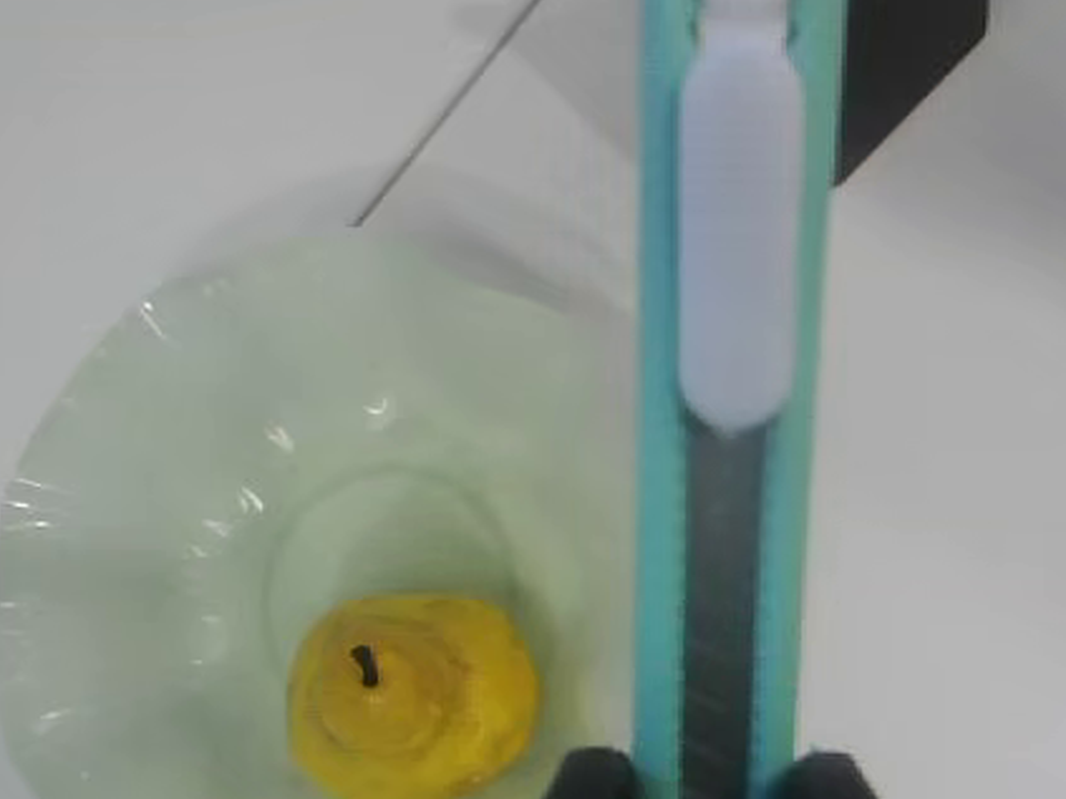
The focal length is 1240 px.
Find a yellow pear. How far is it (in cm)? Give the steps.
Position in the image: (414, 686)
Edge pixels: (291, 705), (538, 705)
Apparent size = 538 - 291 = 247 px
True size: about 7.2 cm
Depth = focal length * true size / apparent size = 1240 * 7.2 / 247 = 36.1 cm
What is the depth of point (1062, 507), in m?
0.384
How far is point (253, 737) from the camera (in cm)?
42.3
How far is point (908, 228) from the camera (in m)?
0.404
